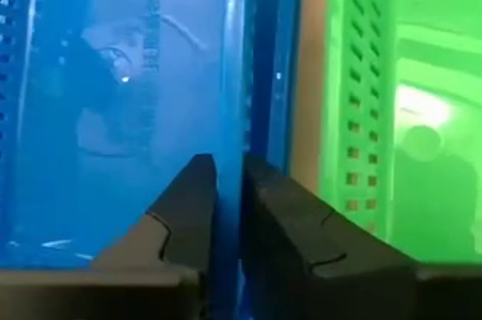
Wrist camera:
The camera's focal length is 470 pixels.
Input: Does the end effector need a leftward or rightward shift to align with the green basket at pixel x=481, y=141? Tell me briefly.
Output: Right, judging by the image.
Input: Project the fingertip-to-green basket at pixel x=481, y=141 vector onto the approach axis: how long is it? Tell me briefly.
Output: Roughly 5.0 cm ahead of the tips.
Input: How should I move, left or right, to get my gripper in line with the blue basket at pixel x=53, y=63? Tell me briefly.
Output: My answer: left.
